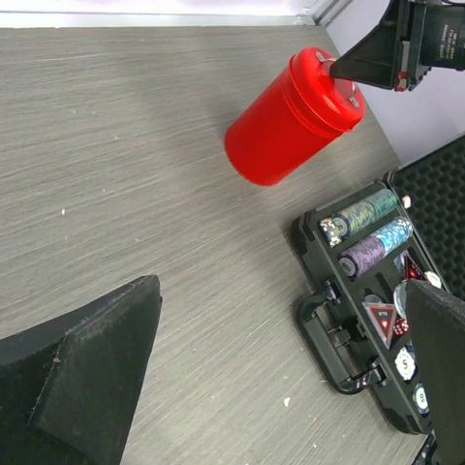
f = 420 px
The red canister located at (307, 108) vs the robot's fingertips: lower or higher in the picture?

higher

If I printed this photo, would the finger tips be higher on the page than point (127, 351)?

yes

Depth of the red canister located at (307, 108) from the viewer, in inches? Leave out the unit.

18.4

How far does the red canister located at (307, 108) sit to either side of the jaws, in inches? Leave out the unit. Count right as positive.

0.9

